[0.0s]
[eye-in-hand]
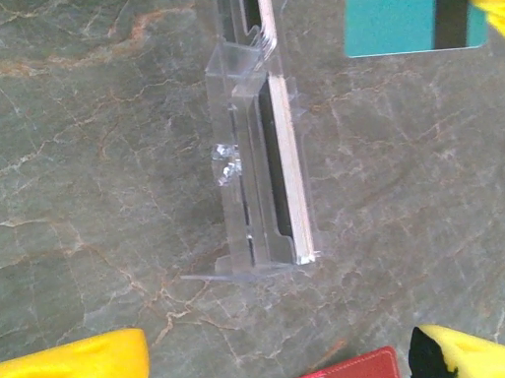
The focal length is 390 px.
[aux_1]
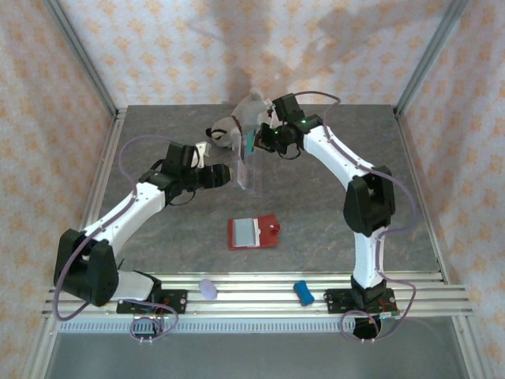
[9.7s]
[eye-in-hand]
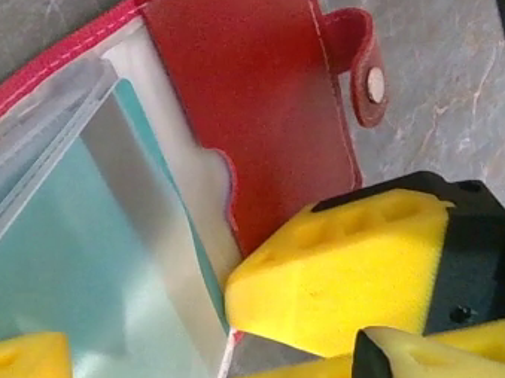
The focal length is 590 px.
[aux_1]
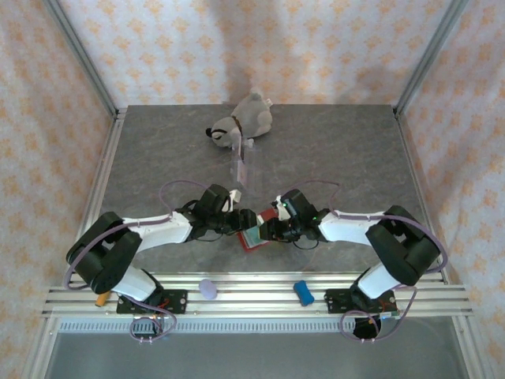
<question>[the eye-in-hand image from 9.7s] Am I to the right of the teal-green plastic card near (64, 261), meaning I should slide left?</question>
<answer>yes</answer>
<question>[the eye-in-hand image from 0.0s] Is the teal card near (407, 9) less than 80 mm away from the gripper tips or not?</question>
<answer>no</answer>
